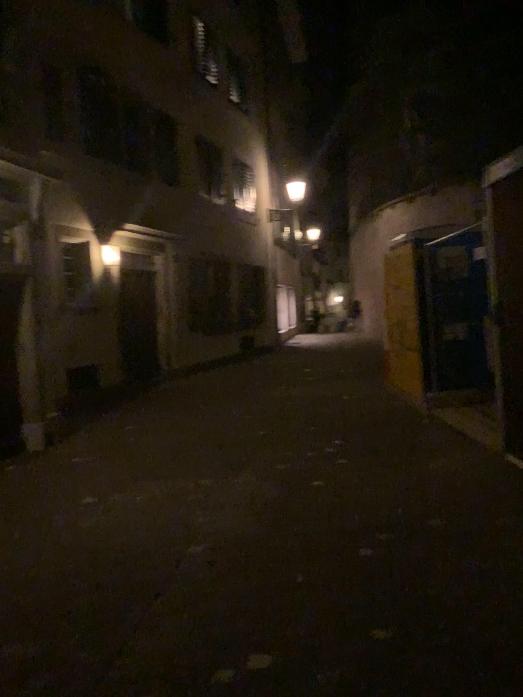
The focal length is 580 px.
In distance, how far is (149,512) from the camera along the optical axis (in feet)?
14.3

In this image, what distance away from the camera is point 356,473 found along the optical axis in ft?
16.3

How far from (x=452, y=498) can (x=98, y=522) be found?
8.38ft

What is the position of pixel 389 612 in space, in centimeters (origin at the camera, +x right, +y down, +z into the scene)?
(62, 131, 281)

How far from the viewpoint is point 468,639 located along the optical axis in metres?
2.54

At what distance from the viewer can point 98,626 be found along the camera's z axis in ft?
9.43

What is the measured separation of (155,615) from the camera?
9.68ft

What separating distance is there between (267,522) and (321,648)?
4.86 ft

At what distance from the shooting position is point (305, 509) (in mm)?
4234

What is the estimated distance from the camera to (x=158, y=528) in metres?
4.05

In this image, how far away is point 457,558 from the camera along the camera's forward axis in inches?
130

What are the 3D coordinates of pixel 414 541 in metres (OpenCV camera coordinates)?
(0.94, 1.23, 3.55)

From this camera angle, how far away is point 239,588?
3.16m

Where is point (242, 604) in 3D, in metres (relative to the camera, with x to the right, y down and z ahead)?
(-0.09, 1.35, 2.99)
